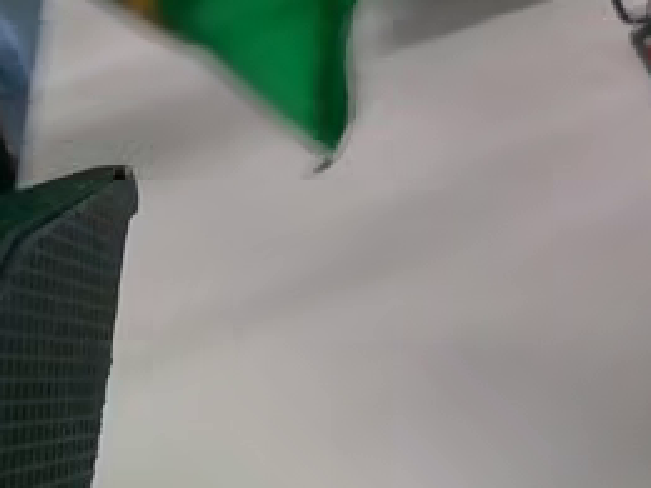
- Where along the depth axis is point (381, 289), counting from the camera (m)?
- ~0.317 meters.
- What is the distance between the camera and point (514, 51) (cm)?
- ~40.1 centimeters.
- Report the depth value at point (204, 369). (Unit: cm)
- ~31.0 centimeters.
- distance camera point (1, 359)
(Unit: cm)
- ~7.1 centimeters.
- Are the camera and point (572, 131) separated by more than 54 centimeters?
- No.
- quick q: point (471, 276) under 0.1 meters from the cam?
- No.
